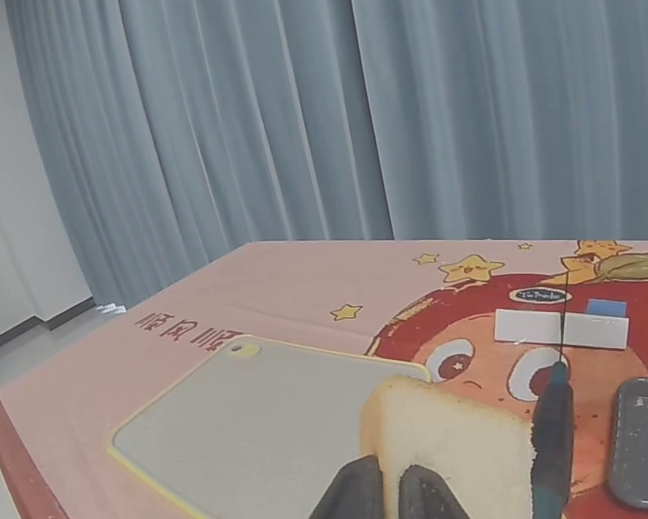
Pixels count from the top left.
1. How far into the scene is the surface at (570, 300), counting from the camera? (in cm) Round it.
Its depth is about 36 cm.
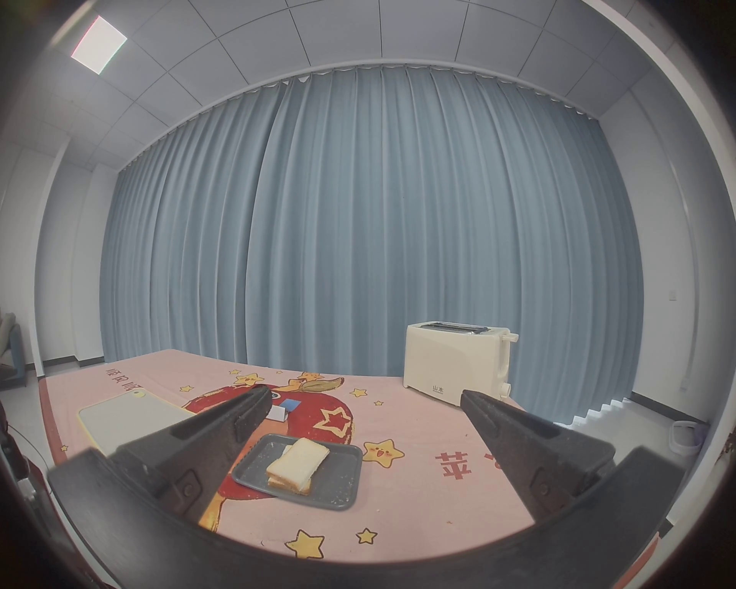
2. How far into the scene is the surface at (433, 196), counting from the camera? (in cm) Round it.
Its depth is about 100 cm.
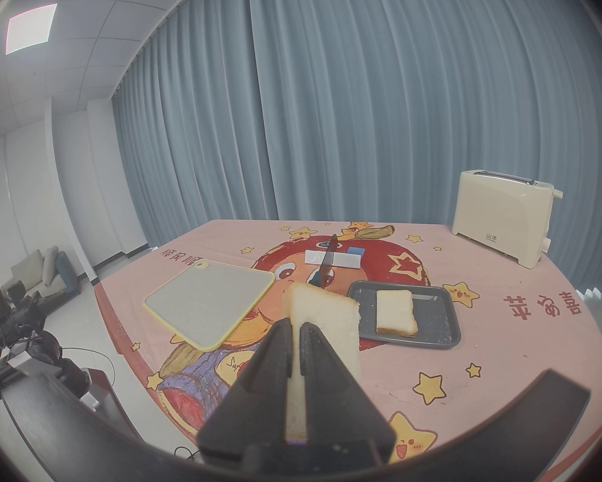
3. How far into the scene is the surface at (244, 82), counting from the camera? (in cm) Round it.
Its depth is about 89 cm.
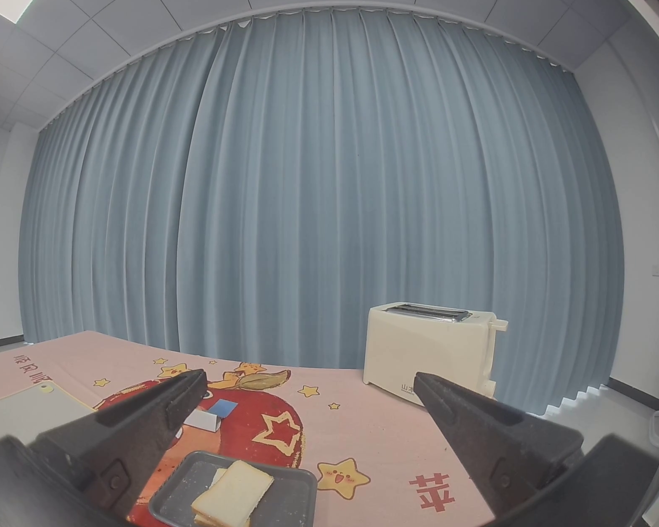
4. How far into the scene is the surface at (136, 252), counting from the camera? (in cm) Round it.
Its depth is about 101 cm.
